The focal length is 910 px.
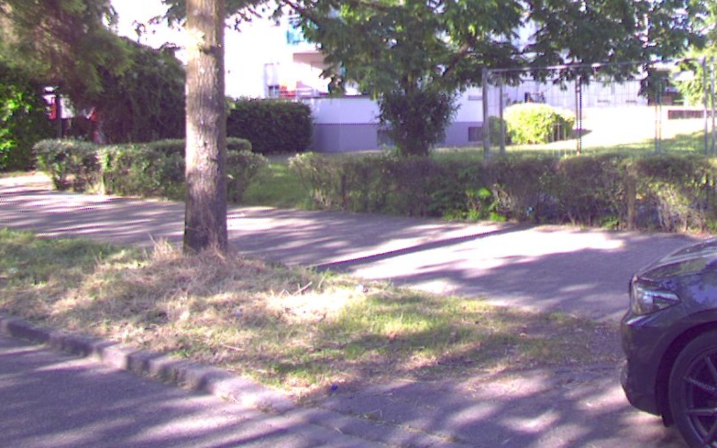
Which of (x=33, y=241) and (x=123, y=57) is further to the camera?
(x=123, y=57)

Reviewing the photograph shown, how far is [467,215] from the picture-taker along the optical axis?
1244 cm

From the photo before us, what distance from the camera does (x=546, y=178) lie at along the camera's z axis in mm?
11317

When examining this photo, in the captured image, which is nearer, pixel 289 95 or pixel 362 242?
pixel 362 242

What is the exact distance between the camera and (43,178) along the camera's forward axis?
79.5ft

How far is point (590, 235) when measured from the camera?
33.7ft

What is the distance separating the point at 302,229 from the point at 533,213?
10.0 feet

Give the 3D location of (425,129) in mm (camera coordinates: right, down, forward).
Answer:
(1230, -1647, 16338)

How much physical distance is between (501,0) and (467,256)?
225 inches

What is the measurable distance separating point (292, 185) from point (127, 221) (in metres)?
4.82

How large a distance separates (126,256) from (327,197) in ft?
17.3

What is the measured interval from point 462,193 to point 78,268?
5.25 metres

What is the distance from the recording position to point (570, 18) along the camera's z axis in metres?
16.6

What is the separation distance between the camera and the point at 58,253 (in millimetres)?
10678

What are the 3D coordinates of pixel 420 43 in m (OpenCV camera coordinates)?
(1.00, -2.81, 14.45)

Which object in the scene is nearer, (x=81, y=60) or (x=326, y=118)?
(x=81, y=60)

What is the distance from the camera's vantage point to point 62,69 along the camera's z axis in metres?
24.4

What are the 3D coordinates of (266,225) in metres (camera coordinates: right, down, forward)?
(-1.24, 0.01, 12.91)

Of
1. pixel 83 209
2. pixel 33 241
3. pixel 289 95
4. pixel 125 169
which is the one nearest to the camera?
pixel 33 241

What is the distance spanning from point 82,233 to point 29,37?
11.0m

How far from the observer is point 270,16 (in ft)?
63.0

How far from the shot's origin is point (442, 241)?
10.6m

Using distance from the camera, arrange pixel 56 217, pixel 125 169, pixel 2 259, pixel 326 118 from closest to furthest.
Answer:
pixel 2 259
pixel 56 217
pixel 125 169
pixel 326 118
